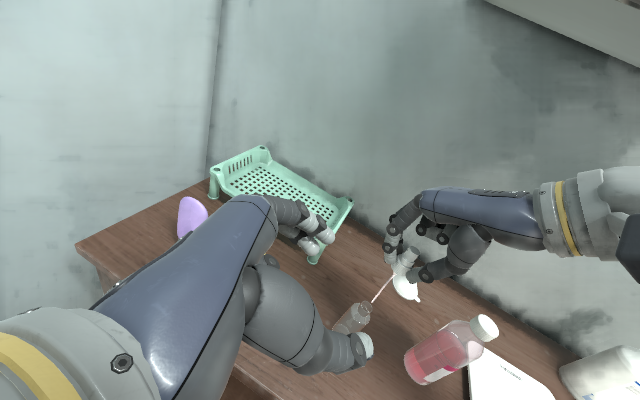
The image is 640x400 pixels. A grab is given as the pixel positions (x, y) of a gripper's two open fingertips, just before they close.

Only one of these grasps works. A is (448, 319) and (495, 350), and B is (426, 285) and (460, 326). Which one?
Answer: A

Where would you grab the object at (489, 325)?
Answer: [[457, 317], [486, 354]]

